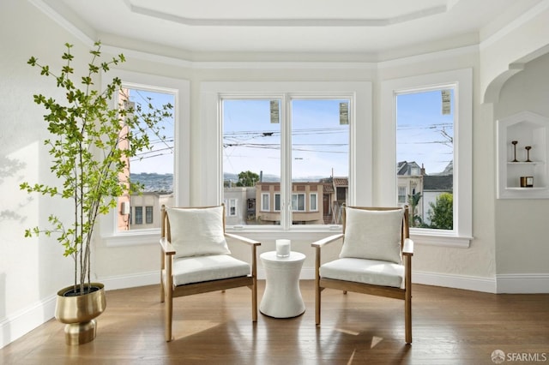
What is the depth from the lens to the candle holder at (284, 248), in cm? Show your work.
Edges: (283, 239), (283, 257)
True size parallel to the image plane ≈ 15.7 cm
Size in pixels = 257 - 239 = 18 px
Focal length ≈ 330 px
Distance = focal length × true size / size in pixels = 330 × 15.7 / 18 = 287.8 cm
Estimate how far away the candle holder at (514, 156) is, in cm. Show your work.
Edges: (514, 140), (514, 162)
True size parallel to the image plane ≈ 21.8 cm
Size in pixels = 162 - 140 = 22 px
Distance = focal length × true size / size in pixels = 330 × 21.8 / 22 = 327.0 cm
